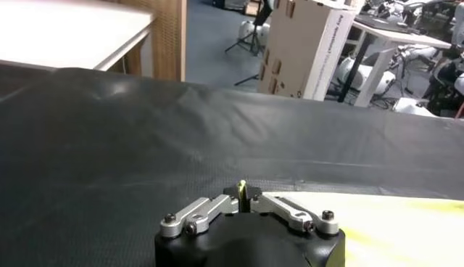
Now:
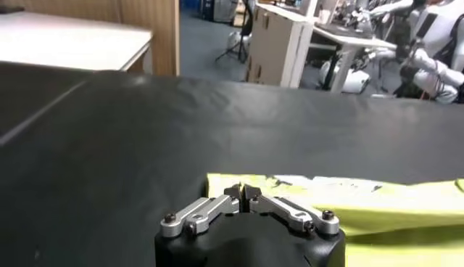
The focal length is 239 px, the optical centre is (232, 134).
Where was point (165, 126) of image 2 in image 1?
[148, 194]
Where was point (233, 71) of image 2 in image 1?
[245, 64]
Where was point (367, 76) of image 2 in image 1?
[393, 76]
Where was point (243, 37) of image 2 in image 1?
[256, 27]
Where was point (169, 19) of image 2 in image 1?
out of view
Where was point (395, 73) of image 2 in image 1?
[419, 73]
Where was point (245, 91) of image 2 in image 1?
[284, 111]
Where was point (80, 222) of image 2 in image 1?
out of view
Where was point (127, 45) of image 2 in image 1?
[116, 30]
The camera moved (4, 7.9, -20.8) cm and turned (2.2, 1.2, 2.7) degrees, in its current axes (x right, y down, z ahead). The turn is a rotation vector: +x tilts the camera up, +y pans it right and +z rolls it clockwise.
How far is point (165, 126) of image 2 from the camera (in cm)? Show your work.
Match in image 1: (148, 194)
Lens distortion: small
Without the rotation = (148, 194) rotated by (-2.2, -1.2, -2.7) degrees = (145, 208)
Disparity in y = 208 - 126 = 82 px
Pixels from centre = 208 - 134 = 74 px
Depth = (focal length · move down - pixels from centre · move ahead) / disparity = (239 · 7.9 - 74 · (-20.8)) / 82 = (1888.1 - (-1539.2)) / 82 = 3427.3 / 82 = 41.8 cm
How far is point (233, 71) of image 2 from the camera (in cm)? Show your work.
Match in image 1: (245, 64)
Lens distortion: small
Without the rotation = (245, 64) rotated by (-2.2, -1.2, -2.7) degrees = (237, 73)
Disparity in x = 237 - 233 = 4 px, too small to triangulate
Estimated depth ≈ 315.2 cm
